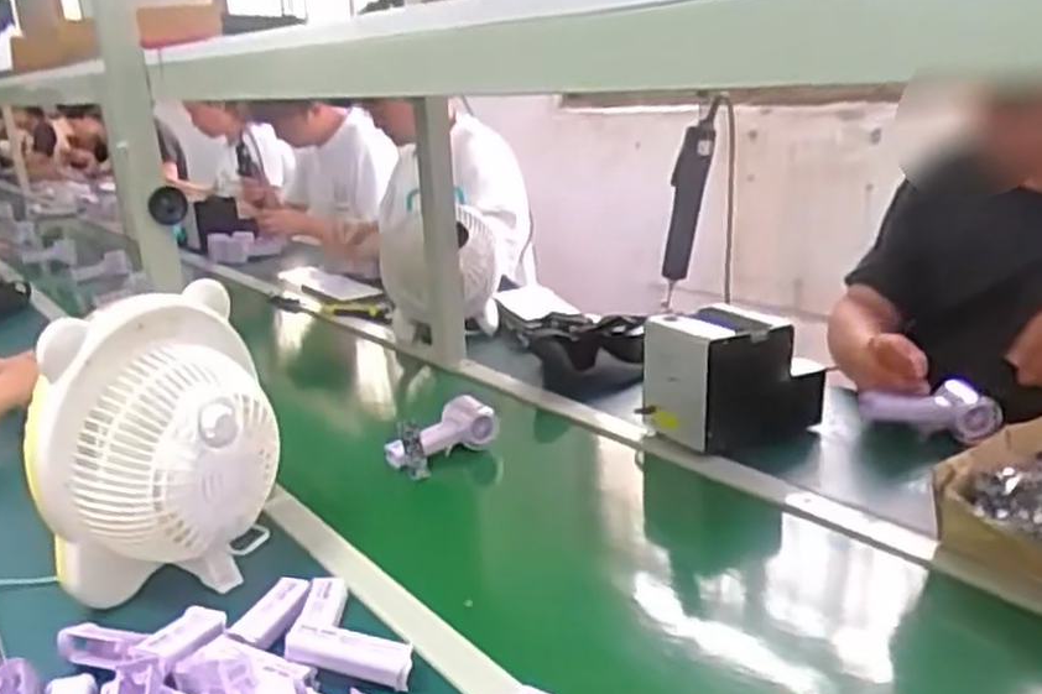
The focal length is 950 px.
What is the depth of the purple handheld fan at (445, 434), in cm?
122.8
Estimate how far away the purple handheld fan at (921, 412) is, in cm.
111.2
